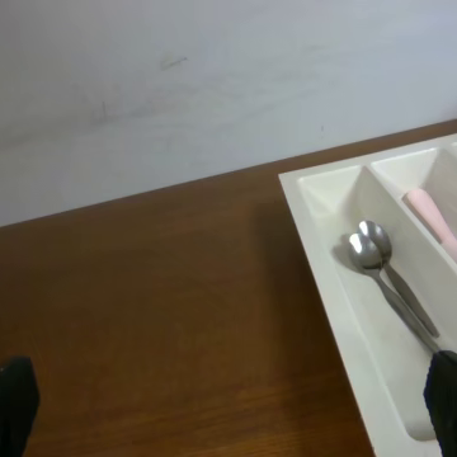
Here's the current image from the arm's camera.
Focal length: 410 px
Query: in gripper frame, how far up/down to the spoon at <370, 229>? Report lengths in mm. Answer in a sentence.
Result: The gripper should go 93 millimetres down.
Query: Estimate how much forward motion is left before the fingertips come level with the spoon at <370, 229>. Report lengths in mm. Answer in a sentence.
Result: The spoon at <370, 229> is 269 millimetres ahead.
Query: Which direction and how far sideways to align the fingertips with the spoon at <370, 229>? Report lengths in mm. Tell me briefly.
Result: 123 millimetres to the right or so.
